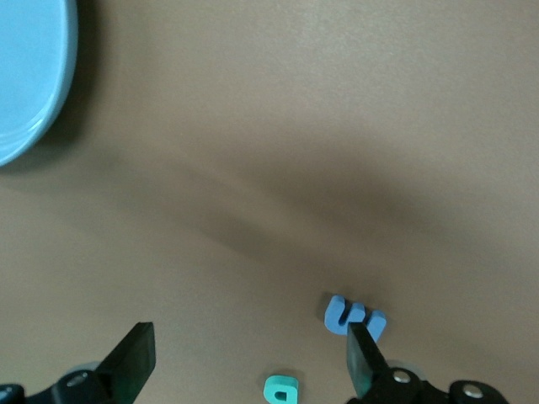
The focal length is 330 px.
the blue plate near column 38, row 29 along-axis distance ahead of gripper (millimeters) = 36
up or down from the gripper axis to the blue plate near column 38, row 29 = up
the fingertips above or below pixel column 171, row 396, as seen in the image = above
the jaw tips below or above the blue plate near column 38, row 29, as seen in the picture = below
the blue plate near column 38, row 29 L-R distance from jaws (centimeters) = left by 12.4
